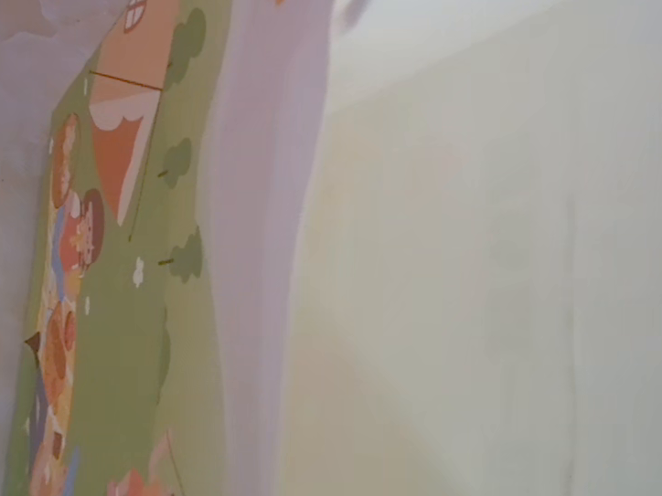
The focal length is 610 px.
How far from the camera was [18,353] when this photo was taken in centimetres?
28.6

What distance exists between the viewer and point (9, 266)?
0.952ft

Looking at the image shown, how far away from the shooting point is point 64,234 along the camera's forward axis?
227 mm

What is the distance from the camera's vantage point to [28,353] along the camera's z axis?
26.3 centimetres

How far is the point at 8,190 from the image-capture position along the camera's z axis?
296 mm

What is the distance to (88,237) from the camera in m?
0.197

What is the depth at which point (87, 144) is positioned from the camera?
0.705 ft
